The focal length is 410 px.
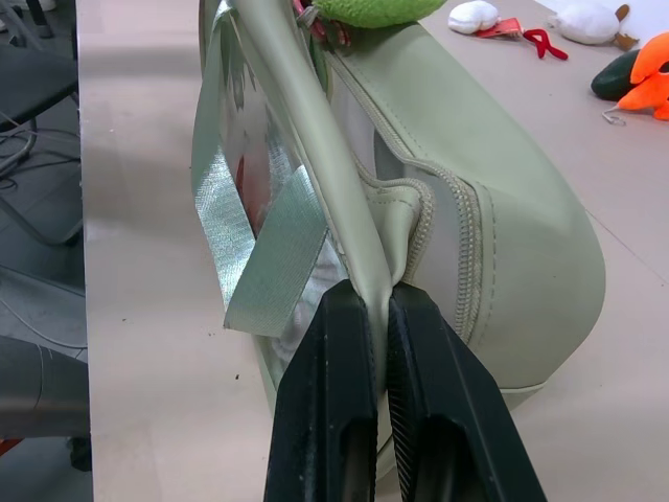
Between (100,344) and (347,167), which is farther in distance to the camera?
(100,344)

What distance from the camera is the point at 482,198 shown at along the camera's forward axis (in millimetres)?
95

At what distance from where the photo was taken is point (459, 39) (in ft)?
1.922

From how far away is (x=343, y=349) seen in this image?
2.68 inches

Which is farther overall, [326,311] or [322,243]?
[322,243]

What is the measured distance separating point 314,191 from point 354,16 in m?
0.092

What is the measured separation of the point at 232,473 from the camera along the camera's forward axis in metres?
0.190

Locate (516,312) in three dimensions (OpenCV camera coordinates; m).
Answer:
(0.047, 0.015, 0.104)

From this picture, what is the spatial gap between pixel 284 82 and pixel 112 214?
23.1 centimetres

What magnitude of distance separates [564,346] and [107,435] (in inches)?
7.79

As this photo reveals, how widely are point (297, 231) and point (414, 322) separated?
4.6 cm

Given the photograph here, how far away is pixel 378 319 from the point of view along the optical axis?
0.081 metres

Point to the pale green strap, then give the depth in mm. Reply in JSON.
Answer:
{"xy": [277, 264], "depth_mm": 124}

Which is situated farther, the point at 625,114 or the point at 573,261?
the point at 625,114

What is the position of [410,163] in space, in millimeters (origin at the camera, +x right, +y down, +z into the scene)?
(22, -24, 112)

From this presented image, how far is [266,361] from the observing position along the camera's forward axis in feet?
0.733

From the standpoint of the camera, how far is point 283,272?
0.407 ft

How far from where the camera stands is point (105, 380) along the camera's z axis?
0.211m
